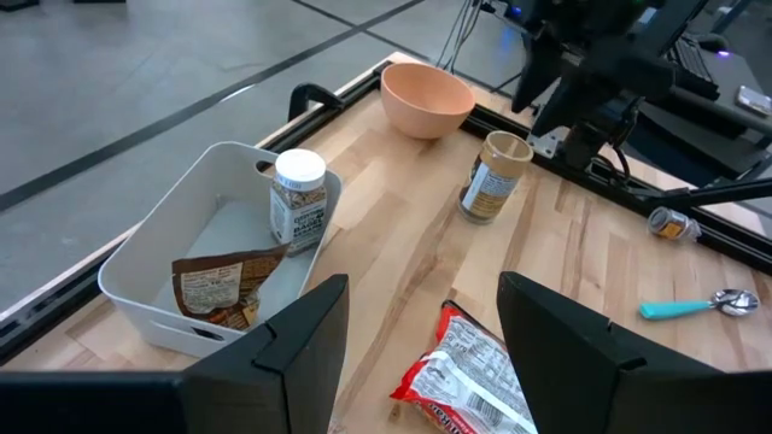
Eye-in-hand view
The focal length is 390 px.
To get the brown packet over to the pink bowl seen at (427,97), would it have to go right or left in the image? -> Right.
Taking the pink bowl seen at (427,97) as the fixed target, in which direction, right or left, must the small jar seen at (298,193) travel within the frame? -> Right.
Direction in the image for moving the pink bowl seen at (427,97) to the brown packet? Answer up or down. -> Down.
